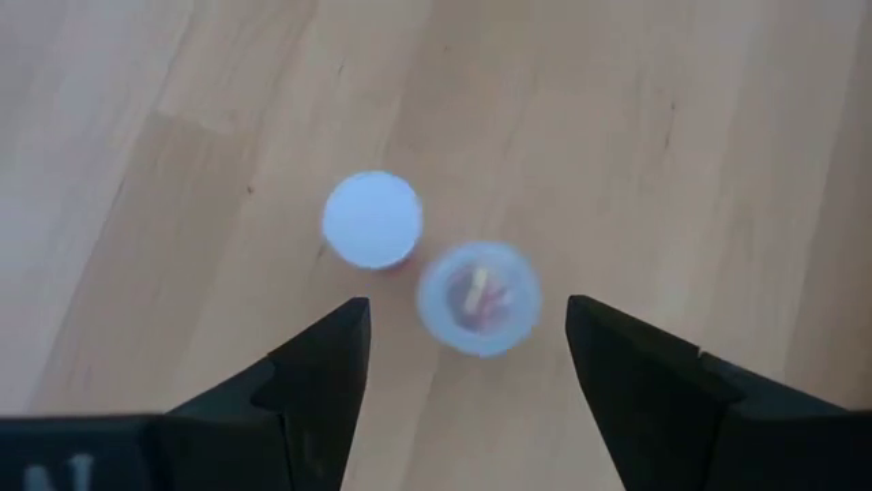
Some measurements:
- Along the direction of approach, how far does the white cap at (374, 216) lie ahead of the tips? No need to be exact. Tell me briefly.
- 2 cm more.
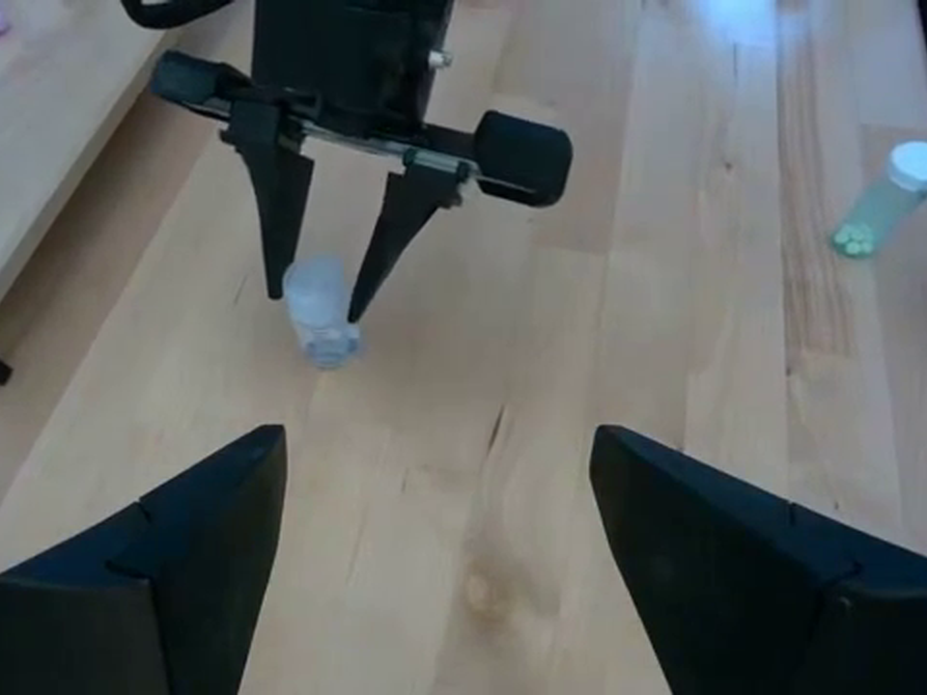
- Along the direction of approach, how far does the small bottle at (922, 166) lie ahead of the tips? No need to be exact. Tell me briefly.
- 22 cm more.
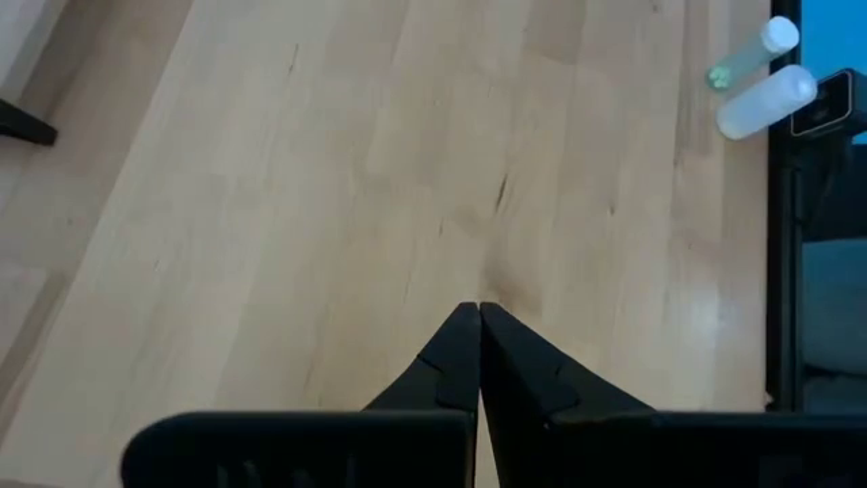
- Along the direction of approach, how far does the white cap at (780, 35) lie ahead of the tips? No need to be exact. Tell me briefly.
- 26 cm more.
